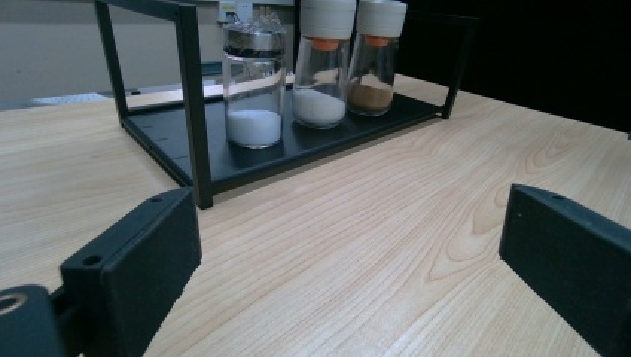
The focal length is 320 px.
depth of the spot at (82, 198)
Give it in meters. About 0.26 meters.
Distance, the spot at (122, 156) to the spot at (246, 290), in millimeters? About 226 millimeters.
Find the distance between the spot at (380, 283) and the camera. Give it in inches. About 8 inches.
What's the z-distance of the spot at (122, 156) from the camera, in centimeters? About 33 centimeters.
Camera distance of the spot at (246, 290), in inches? About 8 inches.
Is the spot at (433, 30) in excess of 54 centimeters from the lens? Yes.
